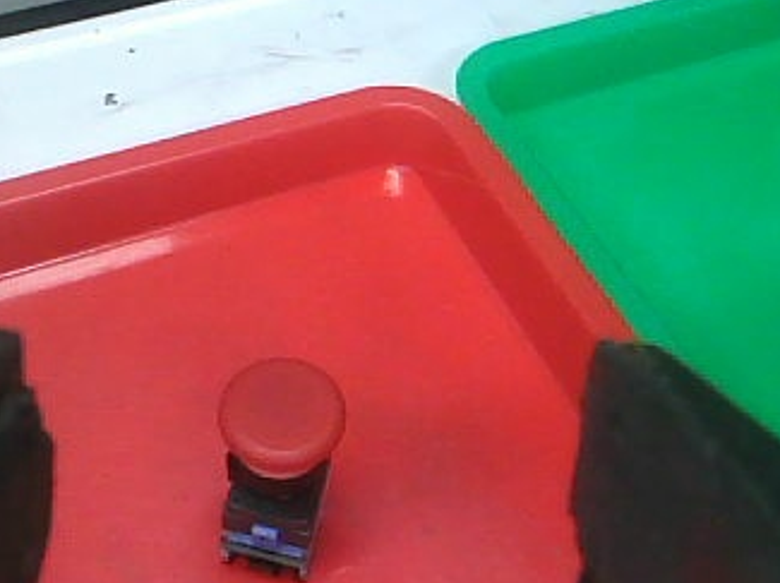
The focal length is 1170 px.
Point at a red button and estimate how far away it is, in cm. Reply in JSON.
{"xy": [282, 406], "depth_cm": 34.9}
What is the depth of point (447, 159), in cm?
50.6
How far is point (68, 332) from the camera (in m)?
0.453
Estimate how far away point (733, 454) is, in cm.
8.8
